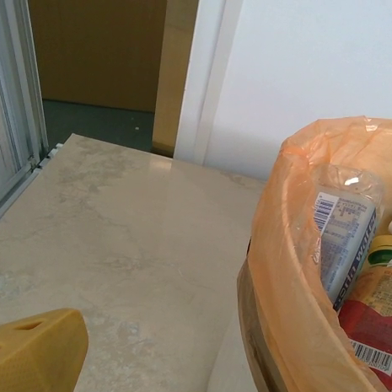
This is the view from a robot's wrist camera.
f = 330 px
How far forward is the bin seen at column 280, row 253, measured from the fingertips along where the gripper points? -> around 5.2 cm
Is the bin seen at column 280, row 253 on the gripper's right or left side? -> right
